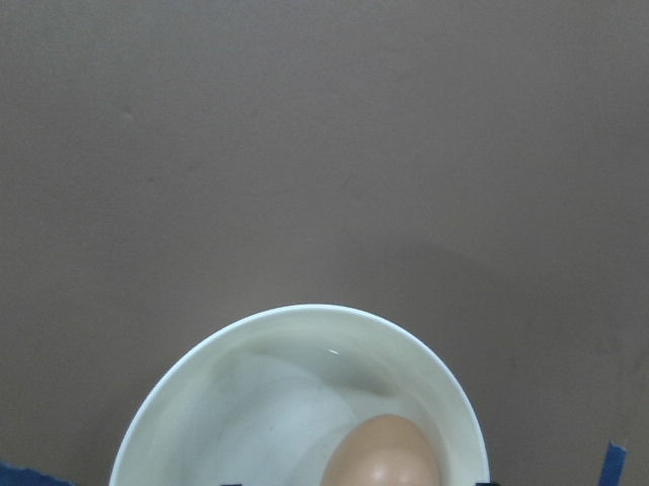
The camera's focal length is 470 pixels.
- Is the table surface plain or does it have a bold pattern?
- Plain, with a few faint marks
- Please give distance of the egg @ column 383, row 458 from point column 443, row 16. Roughly is fine. Spell it out.
- one hundred ninety-two millimetres
- whats closer to the camera the egg @ column 383, row 458 or point column 421, row 295
- the egg @ column 383, row 458
- camera to point column 542, row 120 distance pls
Roughly is fine. Spell it out.
- two hundred twenty-four millimetres
- Let me know the depth of point column 605, row 30. Roughly is fine. Spell it out.
- two hundred thirty-eight millimetres
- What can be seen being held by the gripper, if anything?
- Nothing can be seen being held by the gripper.
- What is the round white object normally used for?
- Holding or serving food
